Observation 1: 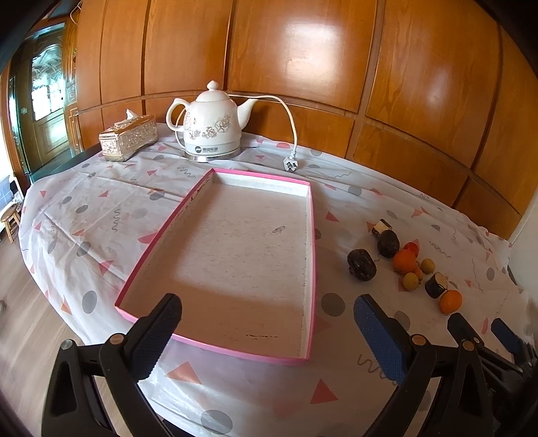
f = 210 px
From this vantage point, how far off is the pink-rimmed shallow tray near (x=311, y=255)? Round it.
23 cm.
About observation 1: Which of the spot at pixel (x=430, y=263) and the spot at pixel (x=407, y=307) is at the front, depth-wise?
The spot at pixel (x=407, y=307).
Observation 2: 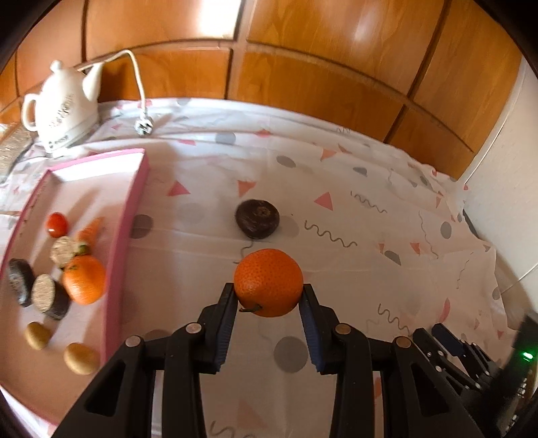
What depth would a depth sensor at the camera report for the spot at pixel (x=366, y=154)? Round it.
38 cm.
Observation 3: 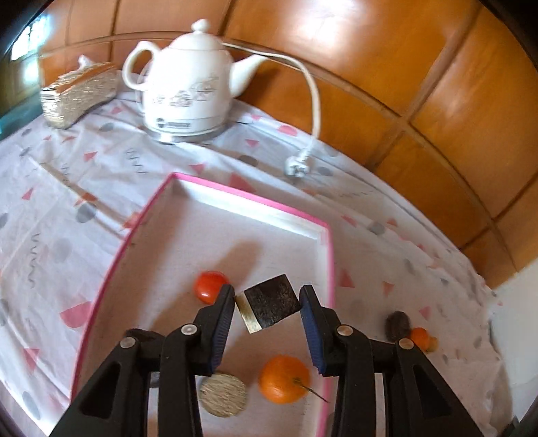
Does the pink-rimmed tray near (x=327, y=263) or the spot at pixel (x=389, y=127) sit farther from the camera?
The spot at pixel (x=389, y=127).
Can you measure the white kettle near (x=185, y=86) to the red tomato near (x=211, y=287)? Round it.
25 cm.
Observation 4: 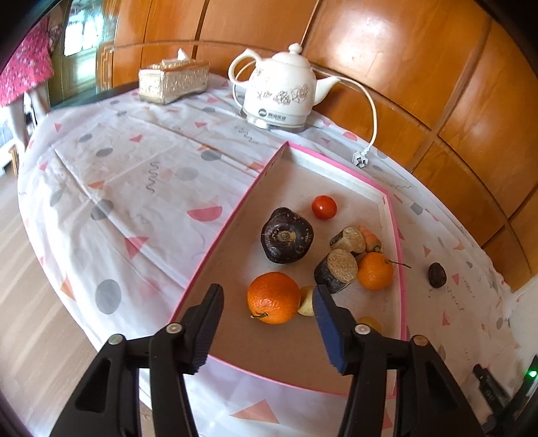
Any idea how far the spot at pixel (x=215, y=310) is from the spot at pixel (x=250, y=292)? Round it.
5 cm.
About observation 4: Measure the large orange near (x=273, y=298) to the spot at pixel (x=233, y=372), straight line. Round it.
7 cm.
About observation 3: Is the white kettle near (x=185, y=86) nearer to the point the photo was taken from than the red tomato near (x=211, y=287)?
Nope.
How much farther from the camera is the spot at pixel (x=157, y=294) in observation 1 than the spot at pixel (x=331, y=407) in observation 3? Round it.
7 cm.
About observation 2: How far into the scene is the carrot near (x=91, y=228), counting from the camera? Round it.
14 cm.
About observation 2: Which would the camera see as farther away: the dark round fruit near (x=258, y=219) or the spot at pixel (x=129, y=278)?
The dark round fruit near (x=258, y=219).
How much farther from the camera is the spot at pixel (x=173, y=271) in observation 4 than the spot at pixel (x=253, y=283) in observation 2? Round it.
6 cm.
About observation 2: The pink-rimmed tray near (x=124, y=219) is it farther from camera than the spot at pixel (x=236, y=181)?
Nope.
